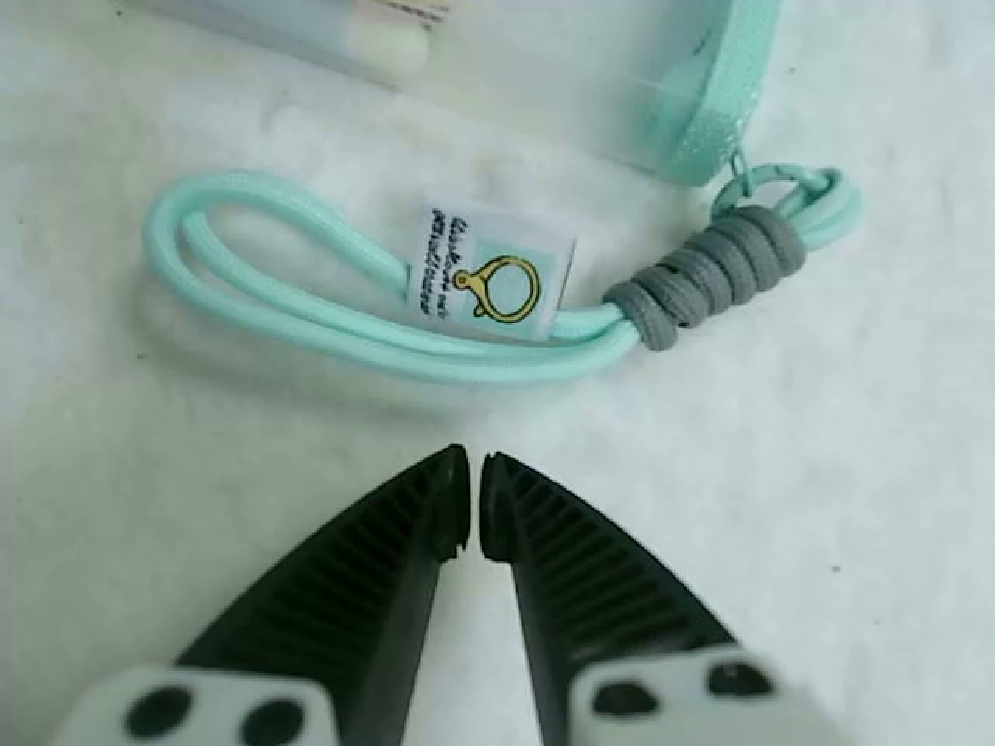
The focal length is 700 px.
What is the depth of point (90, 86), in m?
0.152
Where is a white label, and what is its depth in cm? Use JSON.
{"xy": [485, 278], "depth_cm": 14.4}
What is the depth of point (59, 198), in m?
0.146
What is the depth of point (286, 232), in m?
0.150
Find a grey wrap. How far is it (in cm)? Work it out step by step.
Pixel: (708, 278)
Edges: (635, 325), (789, 224)
Apparent size = sqrt((789 - 635)^2 + (325 - 224)^2) = 184 px
Actual size ≈ 3.6 cm
Depth = focal length * actual size / apparent size = 700 * 3.6 / 184 = 13.7 cm
